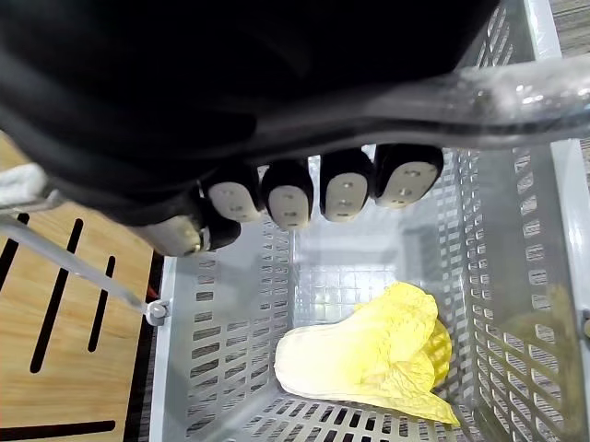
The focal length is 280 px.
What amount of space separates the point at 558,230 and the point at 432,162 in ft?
0.286

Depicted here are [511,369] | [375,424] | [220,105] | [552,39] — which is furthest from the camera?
[375,424]

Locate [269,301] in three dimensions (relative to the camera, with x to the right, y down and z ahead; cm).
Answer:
(-2.0, 7.9, 31.7)

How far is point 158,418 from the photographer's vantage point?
196 mm

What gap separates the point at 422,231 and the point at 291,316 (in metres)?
0.190

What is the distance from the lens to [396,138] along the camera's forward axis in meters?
0.064

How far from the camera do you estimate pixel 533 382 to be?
0.142m

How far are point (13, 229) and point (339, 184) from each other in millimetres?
150

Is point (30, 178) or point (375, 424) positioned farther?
point (375, 424)

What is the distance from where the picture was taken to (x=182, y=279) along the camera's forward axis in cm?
22.0

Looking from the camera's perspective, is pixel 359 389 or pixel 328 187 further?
pixel 359 389

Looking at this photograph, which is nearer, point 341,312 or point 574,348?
point 574,348

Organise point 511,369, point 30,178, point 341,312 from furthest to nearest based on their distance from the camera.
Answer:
point 341,312
point 511,369
point 30,178

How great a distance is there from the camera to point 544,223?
0.406 ft

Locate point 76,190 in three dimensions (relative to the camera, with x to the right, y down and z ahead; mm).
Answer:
(-48, -9, 63)

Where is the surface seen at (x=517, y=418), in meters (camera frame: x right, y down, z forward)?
(0.145, 0.118, 0.172)

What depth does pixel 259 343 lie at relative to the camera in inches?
11.63

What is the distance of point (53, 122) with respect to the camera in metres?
0.050

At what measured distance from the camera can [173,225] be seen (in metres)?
0.082

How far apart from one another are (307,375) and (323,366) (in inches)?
0.78

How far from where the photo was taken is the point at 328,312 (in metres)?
0.355

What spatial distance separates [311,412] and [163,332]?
0.165 metres

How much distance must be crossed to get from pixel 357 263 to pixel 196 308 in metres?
0.210
